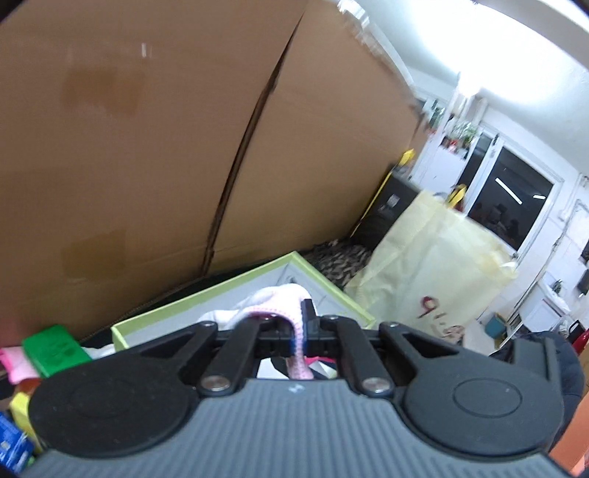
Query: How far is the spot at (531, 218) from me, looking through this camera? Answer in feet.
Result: 6.9
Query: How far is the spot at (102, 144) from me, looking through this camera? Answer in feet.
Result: 0.5
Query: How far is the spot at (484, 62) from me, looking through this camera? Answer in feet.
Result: 4.7
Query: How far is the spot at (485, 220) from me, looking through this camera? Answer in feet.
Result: 8.0
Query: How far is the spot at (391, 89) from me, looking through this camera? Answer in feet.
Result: 1.6
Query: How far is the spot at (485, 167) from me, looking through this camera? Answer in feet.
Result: 7.5
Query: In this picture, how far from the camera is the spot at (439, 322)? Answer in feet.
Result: 1.3
